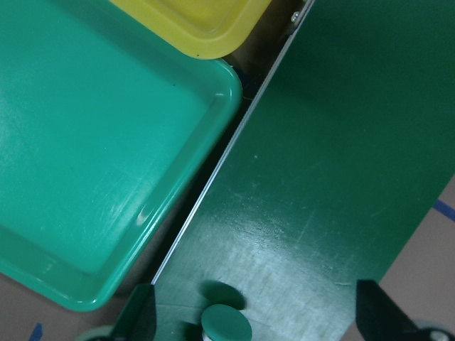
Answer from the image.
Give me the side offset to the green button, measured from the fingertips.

left by 15 millimetres

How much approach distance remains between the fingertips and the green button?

75 millimetres

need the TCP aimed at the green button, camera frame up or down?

down

